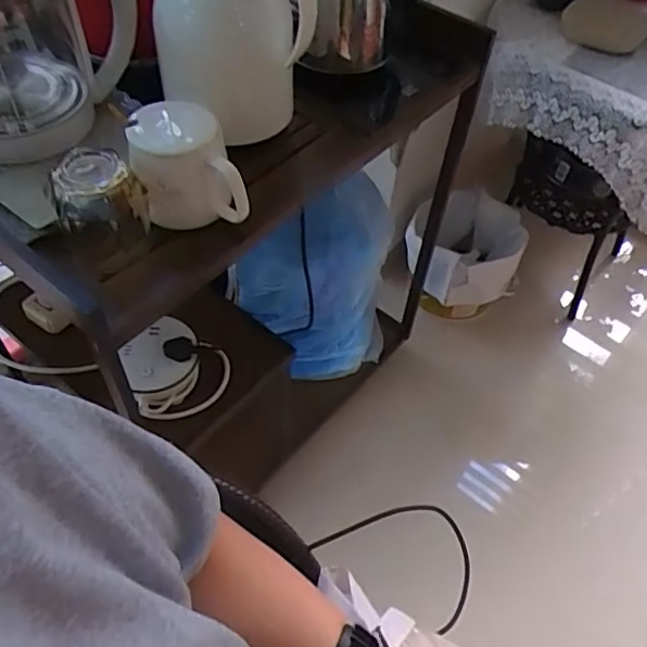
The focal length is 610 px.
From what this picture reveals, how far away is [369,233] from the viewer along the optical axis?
101.7 centimetres

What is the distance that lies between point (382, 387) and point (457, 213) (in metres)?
0.523

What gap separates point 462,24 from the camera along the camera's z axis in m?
0.802

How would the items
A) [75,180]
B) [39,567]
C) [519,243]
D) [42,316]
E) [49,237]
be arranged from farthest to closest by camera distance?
[519,243], [42,316], [49,237], [75,180], [39,567]

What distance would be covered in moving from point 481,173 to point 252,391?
108.0 centimetres

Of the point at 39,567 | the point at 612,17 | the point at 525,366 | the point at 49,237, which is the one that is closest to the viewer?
the point at 39,567

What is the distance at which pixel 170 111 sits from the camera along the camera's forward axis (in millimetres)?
567

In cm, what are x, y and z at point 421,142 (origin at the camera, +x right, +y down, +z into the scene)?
(18.8, -34.7, 117.1)

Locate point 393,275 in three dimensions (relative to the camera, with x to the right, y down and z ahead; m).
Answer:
(0.164, -0.113, 1.427)

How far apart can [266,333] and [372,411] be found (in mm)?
856

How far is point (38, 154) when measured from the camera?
598 millimetres

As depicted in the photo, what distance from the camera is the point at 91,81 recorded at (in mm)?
645

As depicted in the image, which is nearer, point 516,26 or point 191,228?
point 191,228

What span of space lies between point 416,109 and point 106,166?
0.383 metres

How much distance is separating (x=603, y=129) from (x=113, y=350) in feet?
2.584

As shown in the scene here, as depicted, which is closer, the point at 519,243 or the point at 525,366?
the point at 519,243

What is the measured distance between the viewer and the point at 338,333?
1056 millimetres

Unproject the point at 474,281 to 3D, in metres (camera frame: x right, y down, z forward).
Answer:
(0.299, -0.082, 1.204)

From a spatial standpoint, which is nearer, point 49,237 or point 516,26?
point 49,237

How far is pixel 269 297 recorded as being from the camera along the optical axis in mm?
991

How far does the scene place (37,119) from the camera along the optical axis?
586mm

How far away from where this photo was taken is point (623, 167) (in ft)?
3.084

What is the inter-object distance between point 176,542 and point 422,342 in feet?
3.906
